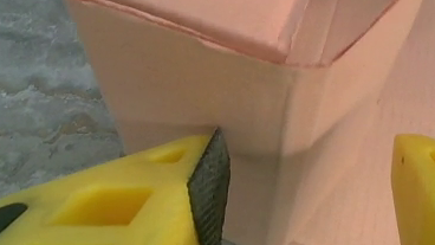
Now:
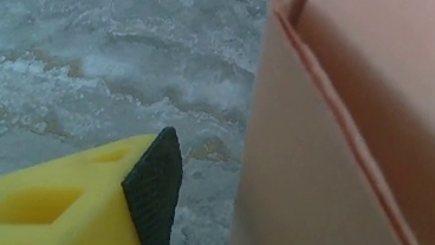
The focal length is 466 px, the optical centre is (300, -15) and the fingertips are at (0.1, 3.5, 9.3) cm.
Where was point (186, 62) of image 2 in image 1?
[47, 51]
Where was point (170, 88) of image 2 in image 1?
[34, 76]
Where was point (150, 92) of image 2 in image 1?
[15, 83]
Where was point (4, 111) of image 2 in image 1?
out of view
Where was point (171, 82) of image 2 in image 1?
[35, 71]
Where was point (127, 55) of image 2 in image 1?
out of view
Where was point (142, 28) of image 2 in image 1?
out of view
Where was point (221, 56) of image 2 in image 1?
[79, 43]
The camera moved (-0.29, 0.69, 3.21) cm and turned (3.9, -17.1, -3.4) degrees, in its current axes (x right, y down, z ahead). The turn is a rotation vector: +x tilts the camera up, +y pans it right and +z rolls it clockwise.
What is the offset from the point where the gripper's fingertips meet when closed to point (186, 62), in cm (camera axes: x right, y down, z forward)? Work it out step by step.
In image 1: (47, 51)
Lens distortion: small, but the point shifts too little to triangulate reliably
Depth by eye ≈ 15.2 cm
Right of the camera = (x - centre x) × depth / focal length = (186 - 300) × 15.2 / 466 = -3.7 cm
Down from the camera = (y - centre y) × depth / focal length = (62 - (-15)) × 15.2 / 466 = 2.5 cm
Offset = (right, down, depth) - fingertips = (-3.7, 2.5, 15.2) - (0.1, 3.5, 9.3) = (-3.8, -1.0, 5.9) cm
Between the fingers? no
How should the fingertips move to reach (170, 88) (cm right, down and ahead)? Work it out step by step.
In image 1: (34, 76)
Lens distortion: small, but the point shifts too little to triangulate reliably
Depth by eye ≈ 14.5 cm
Right of the camera = (x - centre x) × depth / focal length = (170 - 300) × 14.5 / 466 = -4.0 cm
Down from the camera = (y - centre y) × depth / focal length = (88 - (-15)) × 14.5 / 466 = 3.2 cm
Offset = (right, down, depth) - fingertips = (-4.0, 3.2, 14.5) - (0.1, 3.5, 9.3) = (-4.1, -0.3, 5.2) cm
Between the fingers? no
